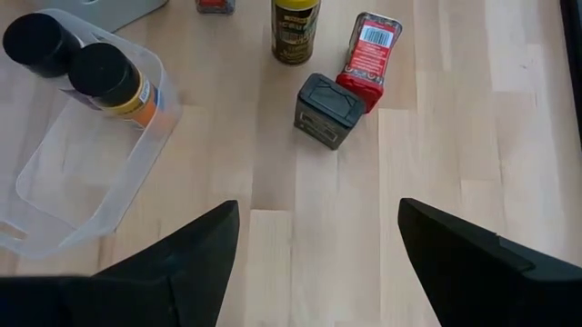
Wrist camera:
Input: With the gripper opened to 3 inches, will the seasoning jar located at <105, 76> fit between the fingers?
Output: yes
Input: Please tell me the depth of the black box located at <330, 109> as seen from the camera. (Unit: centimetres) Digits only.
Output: 26.0
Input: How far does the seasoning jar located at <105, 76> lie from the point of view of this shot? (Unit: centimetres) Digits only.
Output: 22.4
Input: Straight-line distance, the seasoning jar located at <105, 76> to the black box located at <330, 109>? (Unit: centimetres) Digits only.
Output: 18.1
